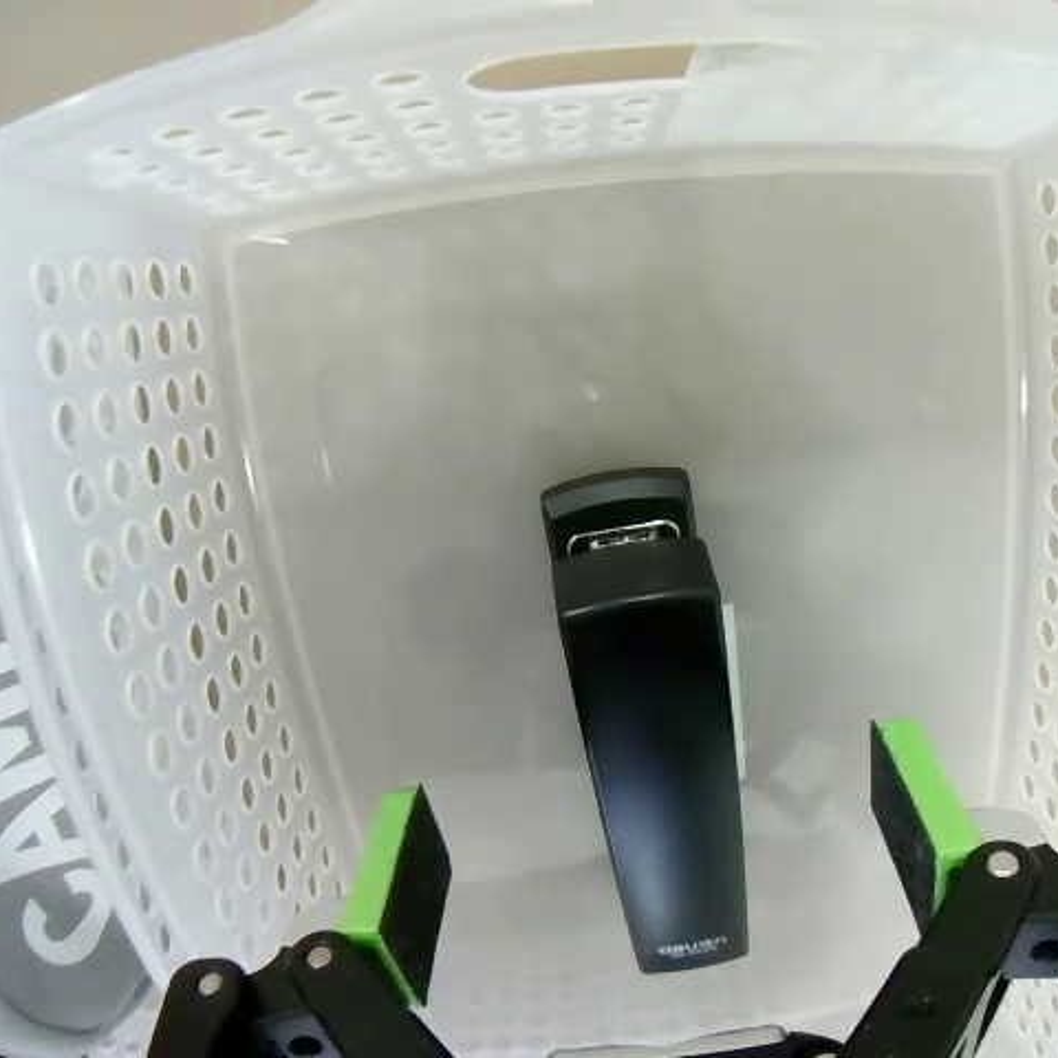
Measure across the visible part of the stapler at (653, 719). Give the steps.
True span ~ 2.7 cm
Edge pixels: (583, 731), (733, 706)
Span in pixels = sqrt((733 - 583)**2 + (731 - 706)**2) = 152 px
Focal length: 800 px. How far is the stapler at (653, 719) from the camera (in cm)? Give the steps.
Depth = focal length * true span / span in pixels = 800 * 2.7 / 152 = 14.2 cm
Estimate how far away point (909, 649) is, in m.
0.195
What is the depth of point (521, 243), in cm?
16.1
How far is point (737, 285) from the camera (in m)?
0.166
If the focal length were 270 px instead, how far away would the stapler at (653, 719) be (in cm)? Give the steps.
Depth = focal length * true span / span in pixels = 270 * 2.7 / 152 = 4.8 cm
